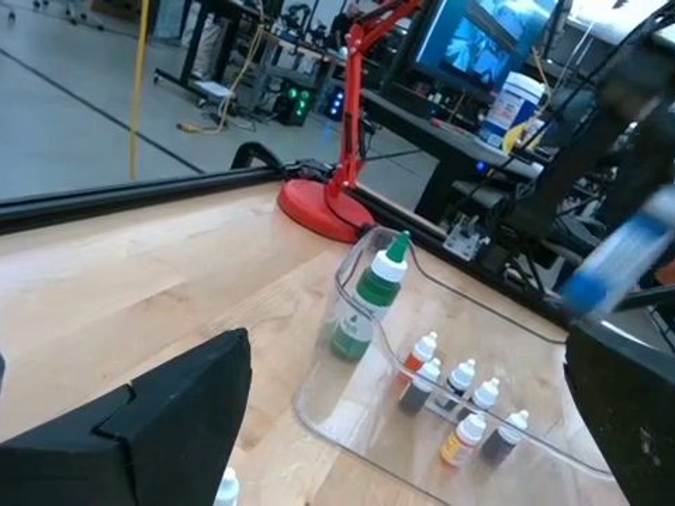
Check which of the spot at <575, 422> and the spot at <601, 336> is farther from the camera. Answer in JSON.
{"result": "spot at <575, 422>"}
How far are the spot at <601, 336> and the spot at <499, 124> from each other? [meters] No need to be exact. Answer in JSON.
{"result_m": 1.39}
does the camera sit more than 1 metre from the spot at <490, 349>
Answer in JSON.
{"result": false}
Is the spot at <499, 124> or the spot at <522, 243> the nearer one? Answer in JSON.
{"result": "spot at <522, 243>"}
